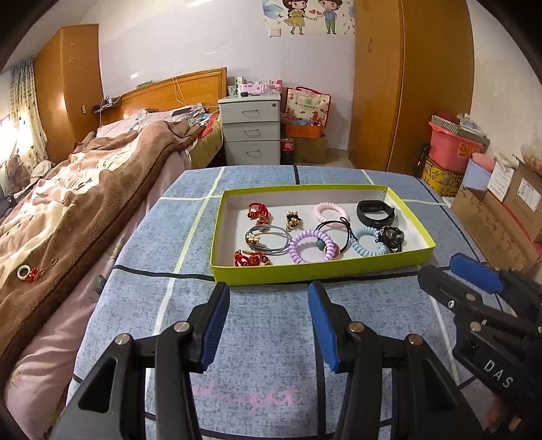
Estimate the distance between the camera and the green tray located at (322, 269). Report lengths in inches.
8.1
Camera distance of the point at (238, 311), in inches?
7.7
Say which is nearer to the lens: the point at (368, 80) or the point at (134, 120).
point at (368, 80)
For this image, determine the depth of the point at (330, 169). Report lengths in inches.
16.6
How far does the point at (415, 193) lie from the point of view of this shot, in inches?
14.1
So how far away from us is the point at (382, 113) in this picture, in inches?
36.2
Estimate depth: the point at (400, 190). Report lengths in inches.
14.3
